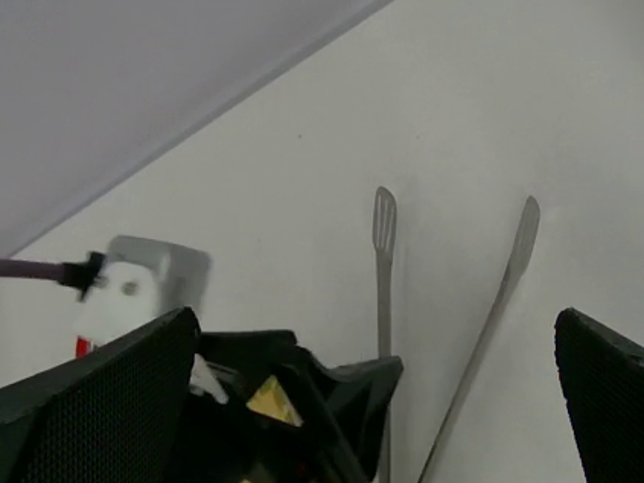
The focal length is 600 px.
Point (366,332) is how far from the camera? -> approximately 506 millimeters
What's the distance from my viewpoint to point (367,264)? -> approximately 527 millimeters
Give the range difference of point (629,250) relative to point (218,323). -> approximately -169 millimeters
